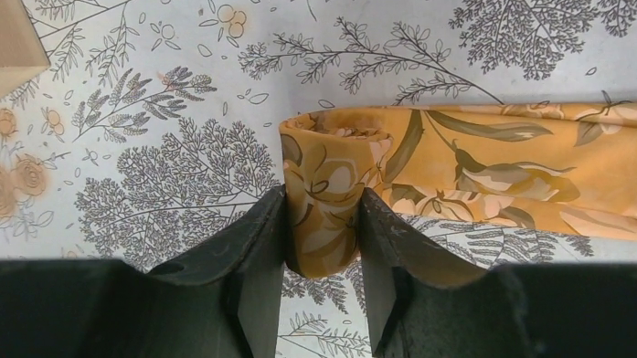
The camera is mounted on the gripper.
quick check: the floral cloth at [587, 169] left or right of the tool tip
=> right
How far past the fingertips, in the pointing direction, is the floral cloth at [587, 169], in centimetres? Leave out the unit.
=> 1.1
